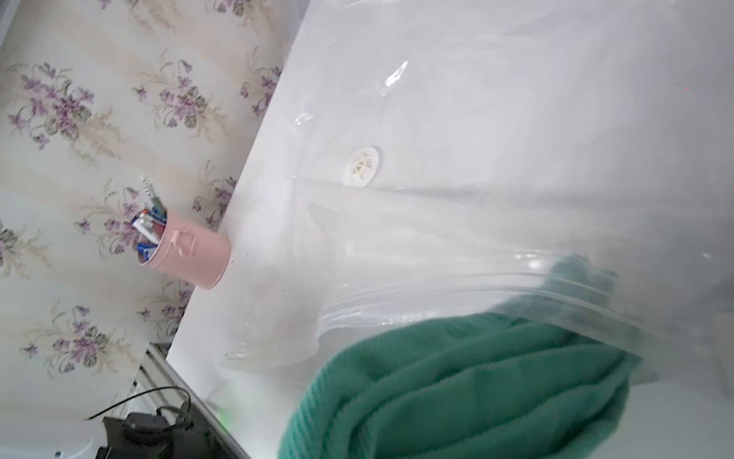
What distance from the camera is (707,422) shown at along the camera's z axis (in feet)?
0.84

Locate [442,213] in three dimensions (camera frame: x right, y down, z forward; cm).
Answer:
(6.8, -1.2, 41.7)

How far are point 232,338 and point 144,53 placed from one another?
1.555 ft

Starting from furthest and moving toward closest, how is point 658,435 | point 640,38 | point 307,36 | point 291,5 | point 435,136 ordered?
point 291,5, point 307,36, point 435,136, point 640,38, point 658,435

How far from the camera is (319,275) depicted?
49.5 centimetres

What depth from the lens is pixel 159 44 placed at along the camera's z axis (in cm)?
69.4

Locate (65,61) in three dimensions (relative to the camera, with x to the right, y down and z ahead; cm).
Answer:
(-46.4, -24.0, 59.9)

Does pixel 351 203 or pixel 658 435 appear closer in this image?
pixel 658 435

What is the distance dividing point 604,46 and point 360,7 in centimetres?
38.9

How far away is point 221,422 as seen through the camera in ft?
1.65

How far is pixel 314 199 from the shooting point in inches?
21.74

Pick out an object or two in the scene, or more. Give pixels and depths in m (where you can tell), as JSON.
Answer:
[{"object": "vacuum bag", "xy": [505, 99], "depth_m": 0.430}, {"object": "trousers", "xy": [582, 279]}]

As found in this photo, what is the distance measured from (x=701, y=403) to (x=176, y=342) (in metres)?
0.66

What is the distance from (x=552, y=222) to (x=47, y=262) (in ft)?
2.32

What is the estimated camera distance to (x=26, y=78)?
56.5cm

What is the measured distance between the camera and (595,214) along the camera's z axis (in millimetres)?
337

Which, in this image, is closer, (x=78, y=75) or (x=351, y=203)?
(x=351, y=203)

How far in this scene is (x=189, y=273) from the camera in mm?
610
